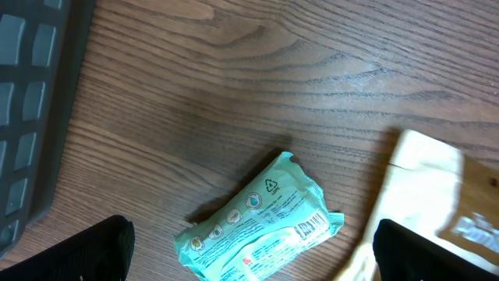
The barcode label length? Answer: 0.9 inches.
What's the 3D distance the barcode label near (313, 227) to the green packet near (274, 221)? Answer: 1.2 inches.
